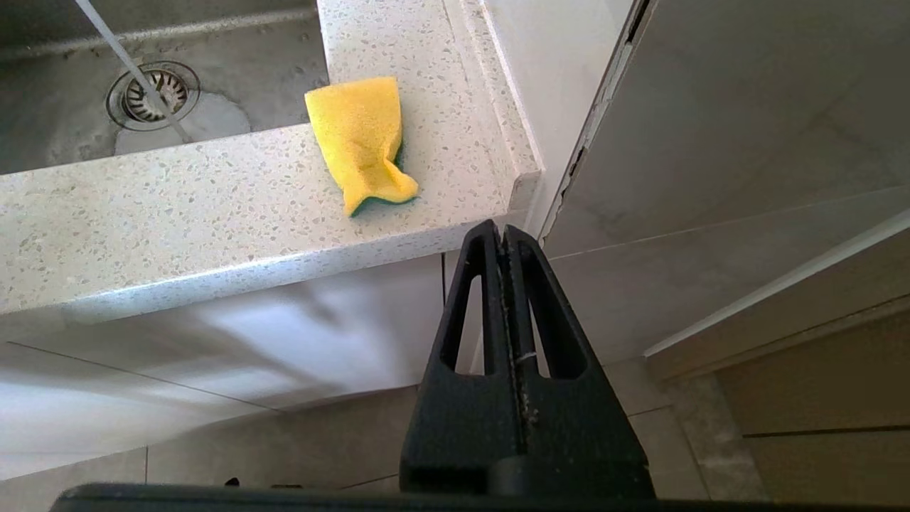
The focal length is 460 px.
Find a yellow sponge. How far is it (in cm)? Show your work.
Pixel: (355, 107)
Opposite edges: (322, 155), (401, 134)
Apparent size = √((401 − 322)² + (155 − 134)²) = 82 px
Actual size ≈ 4.9 cm
Depth = focal length × actual size ÷ apparent size = 460 × 4.9 ÷ 82 = 27.5 cm
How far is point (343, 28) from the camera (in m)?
0.337
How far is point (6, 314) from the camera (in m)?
0.244
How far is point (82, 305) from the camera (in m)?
0.251
